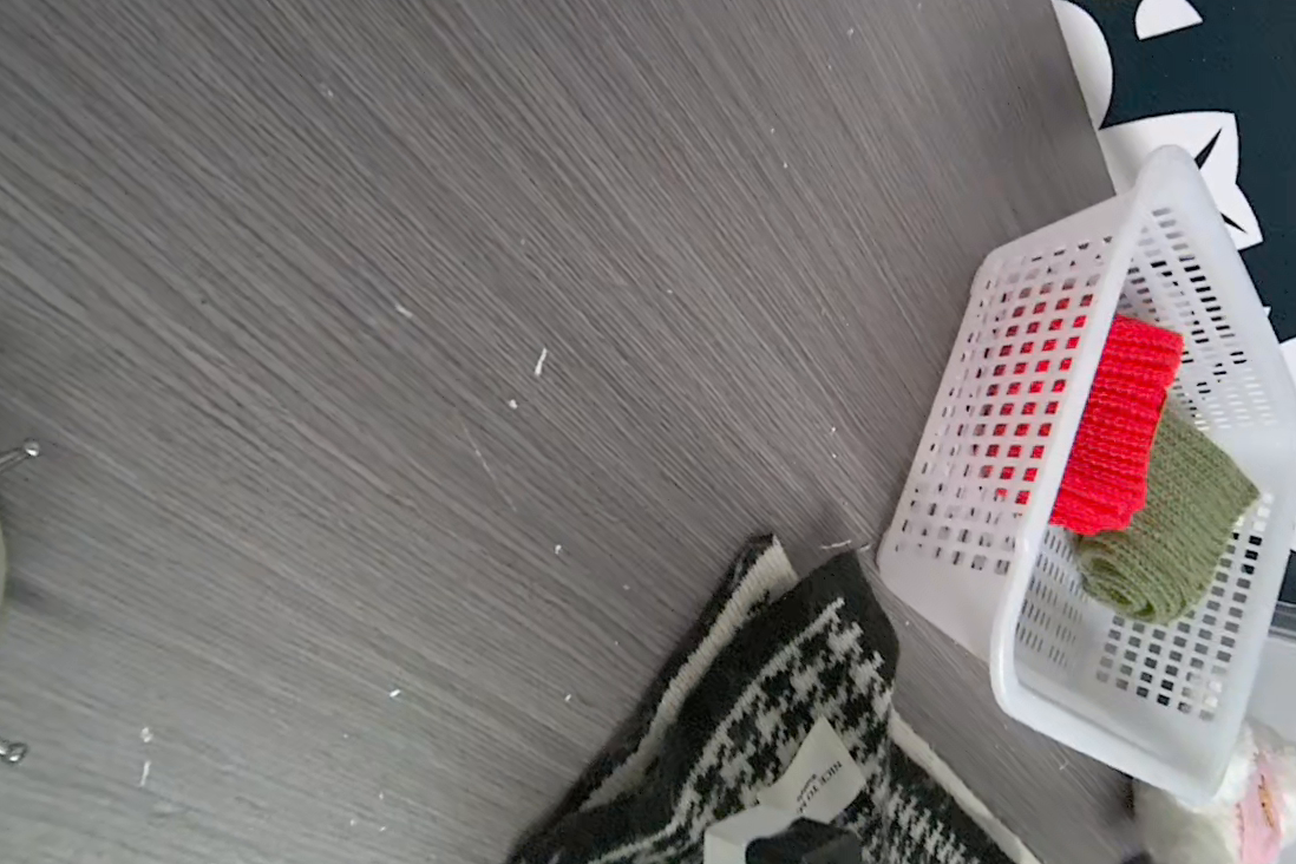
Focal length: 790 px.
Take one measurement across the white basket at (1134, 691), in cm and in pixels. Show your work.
Physical size ≈ 26.2 cm
Opposite edges: (1028, 725), (1216, 207)
Size in the image = sqrt((1216 - 1028)^2 + (725 - 207)^2) = 551 px
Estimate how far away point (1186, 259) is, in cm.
42.4
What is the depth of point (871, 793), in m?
0.404
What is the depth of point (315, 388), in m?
0.245
